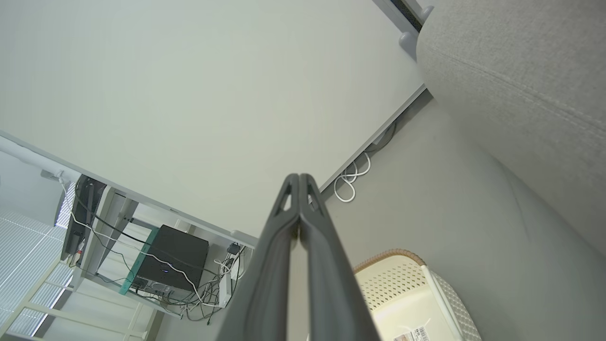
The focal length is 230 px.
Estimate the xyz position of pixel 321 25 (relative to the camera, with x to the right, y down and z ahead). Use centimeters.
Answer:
(5.3, -37.5, 60.0)

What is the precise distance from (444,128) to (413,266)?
0.433 metres

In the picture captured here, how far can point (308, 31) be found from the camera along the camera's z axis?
1.988ft

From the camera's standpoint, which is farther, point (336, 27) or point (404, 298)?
point (336, 27)

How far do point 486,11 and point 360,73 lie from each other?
441 millimetres

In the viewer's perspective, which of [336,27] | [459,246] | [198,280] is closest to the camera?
[459,246]

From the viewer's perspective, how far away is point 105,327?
2037 millimetres

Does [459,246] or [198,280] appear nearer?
[459,246]

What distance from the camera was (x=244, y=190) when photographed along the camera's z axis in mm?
895

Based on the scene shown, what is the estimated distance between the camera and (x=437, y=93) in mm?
378

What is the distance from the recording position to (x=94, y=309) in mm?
2034

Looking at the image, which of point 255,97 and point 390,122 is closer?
point 255,97

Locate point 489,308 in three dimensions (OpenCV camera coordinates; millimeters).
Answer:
(338, 250, 396)

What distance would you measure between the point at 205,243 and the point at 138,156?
1.722m

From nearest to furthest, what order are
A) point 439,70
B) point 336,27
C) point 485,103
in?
point 485,103, point 439,70, point 336,27

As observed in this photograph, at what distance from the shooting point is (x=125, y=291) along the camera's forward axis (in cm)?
155.2

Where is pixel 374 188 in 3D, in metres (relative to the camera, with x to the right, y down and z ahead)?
(0.249, 0.066, 0.785)

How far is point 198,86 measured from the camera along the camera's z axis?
66.1 centimetres

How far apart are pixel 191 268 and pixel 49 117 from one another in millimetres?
1599

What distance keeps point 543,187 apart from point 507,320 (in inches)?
10.89

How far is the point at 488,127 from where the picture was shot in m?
0.273

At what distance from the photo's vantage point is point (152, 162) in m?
0.791

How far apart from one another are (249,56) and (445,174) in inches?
24.06
